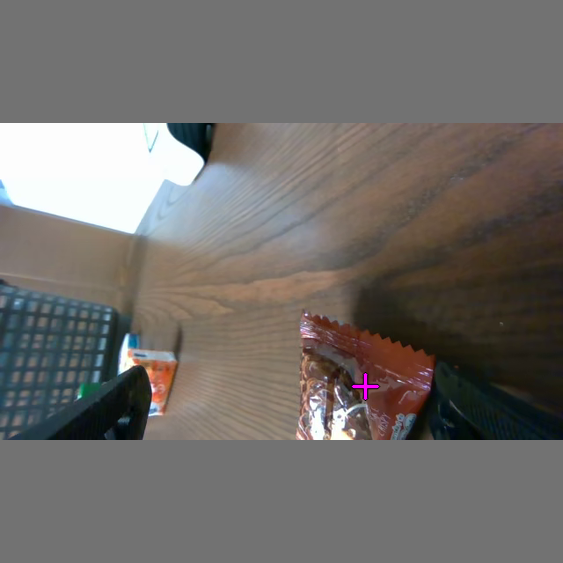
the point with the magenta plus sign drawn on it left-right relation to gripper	Right.
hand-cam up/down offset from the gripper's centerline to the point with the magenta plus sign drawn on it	1 millimeter down.
